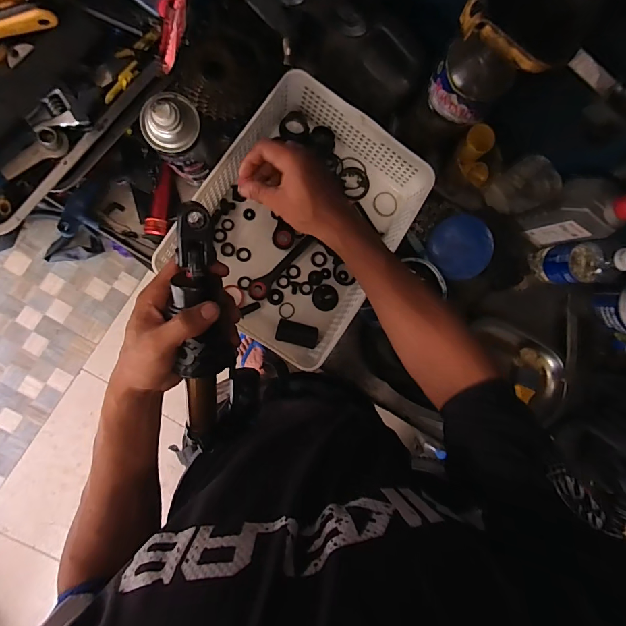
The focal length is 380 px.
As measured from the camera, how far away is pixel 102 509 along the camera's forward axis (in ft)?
1.192

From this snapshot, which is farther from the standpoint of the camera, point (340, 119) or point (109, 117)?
point (340, 119)

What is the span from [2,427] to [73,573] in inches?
49.56

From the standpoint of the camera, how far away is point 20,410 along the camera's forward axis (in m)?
1.317

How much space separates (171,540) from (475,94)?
1.654ft

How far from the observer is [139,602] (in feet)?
0.762

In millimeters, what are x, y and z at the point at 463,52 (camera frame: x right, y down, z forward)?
(154, -266, 389)

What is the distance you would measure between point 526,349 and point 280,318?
0.417 metres

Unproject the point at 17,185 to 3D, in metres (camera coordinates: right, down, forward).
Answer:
(-0.352, -0.152, 0.455)

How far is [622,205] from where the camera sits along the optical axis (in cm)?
48.9

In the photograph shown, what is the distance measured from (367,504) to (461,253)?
45.5 cm

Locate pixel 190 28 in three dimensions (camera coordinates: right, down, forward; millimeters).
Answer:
(-168, -390, 523)

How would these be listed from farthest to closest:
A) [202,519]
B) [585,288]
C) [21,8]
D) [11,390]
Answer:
[11,390], [585,288], [21,8], [202,519]

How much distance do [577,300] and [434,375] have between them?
0.421 m

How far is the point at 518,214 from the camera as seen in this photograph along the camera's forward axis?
604mm

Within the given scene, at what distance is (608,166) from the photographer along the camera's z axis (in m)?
0.493

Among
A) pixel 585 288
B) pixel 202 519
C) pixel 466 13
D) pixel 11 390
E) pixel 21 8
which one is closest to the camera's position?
pixel 202 519

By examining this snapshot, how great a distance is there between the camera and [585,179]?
516mm

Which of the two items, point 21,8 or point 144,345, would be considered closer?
point 144,345

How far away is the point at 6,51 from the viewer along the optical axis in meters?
0.444

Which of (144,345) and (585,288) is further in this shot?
(585,288)

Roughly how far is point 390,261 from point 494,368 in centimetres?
15.0

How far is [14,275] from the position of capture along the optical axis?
129.9cm
